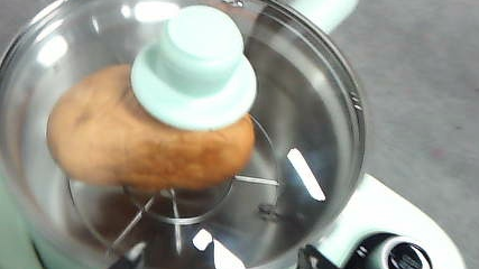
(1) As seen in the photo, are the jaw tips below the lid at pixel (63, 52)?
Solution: Yes
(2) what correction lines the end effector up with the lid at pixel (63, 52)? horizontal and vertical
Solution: 0.072 m to the left, then 0.029 m up
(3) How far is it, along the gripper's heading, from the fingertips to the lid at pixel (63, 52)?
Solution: About 0.115 m
